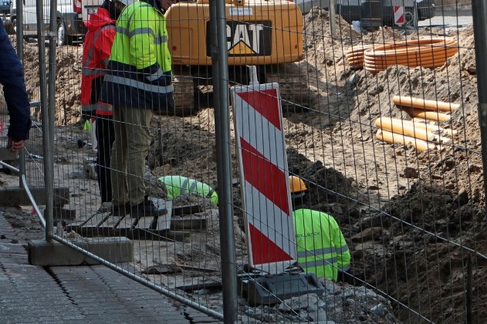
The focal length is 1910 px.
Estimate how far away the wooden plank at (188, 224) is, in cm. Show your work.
Edges: (170, 224), (206, 224)
Actual size ≈ 27.3 cm
Size in pixels = 206 − 170 = 36 px
Distance = focal length × actual size ÷ size in pixels = 1910 × 27.3 ÷ 36 = 1448.4 cm
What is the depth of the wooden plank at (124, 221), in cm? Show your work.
Edges: (115, 222), (137, 223)
Actual size ≈ 15.5 cm
Size in pixels = √((137 − 115)² + (223 − 222)²) = 22 px
Distance = focal length × actual size ÷ size in pixels = 1910 × 15.5 ÷ 22 = 1345.7 cm
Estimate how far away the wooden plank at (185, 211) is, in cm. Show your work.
Edges: (172, 212), (202, 208)
Actual size ≈ 24.1 cm
Size in pixels = √((202 − 172)² + (212 − 208)²) = 30 px
Distance = focal length × actual size ÷ size in pixels = 1910 × 24.1 ÷ 30 = 1534.4 cm
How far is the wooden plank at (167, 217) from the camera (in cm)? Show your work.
Edges: (162, 199), (161, 230)
Actual size ≈ 22.2 cm
Size in pixels = √((162 − 161)² + (230 − 199)²) = 31 px
Distance = focal length × actual size ÷ size in pixels = 1910 × 22.2 ÷ 31 = 1367.8 cm
